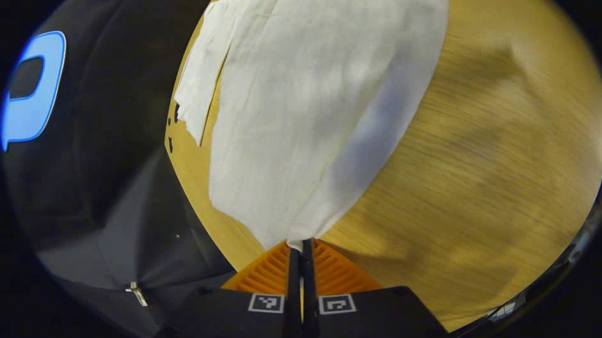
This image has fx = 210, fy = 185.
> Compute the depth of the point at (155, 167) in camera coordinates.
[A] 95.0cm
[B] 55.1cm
[B] 55.1cm
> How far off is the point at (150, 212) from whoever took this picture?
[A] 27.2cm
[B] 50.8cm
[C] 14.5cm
[B] 50.8cm
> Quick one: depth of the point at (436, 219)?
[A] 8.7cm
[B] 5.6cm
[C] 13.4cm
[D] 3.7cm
[A] 8.7cm
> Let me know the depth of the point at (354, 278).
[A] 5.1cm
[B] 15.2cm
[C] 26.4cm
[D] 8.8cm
[D] 8.8cm
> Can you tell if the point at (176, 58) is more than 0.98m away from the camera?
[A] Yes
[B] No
[B] No
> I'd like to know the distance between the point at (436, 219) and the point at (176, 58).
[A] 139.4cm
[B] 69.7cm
[B] 69.7cm
